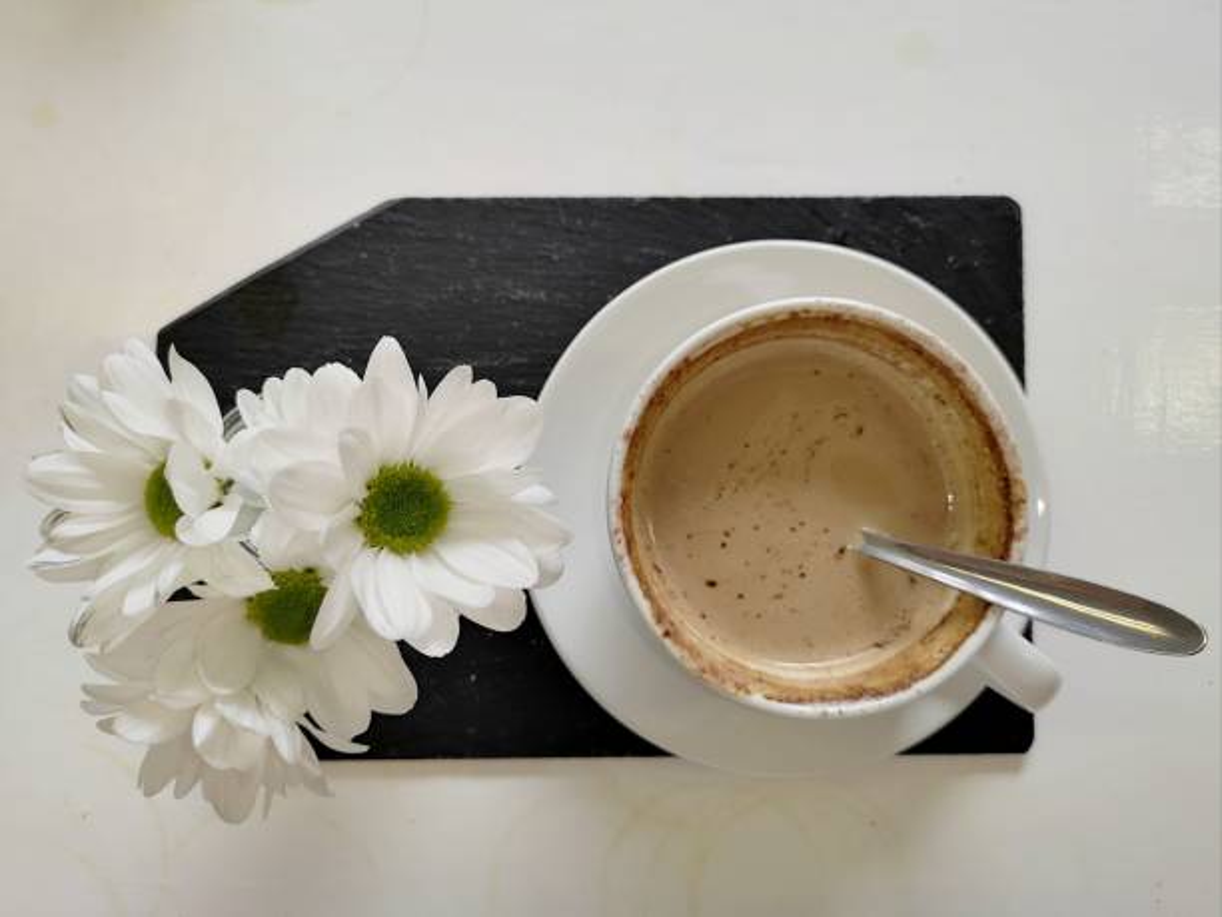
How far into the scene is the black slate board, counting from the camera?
About 19.1 inches.
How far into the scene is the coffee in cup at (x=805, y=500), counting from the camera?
About 18.8 inches.
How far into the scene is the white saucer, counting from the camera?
About 18.2 inches.
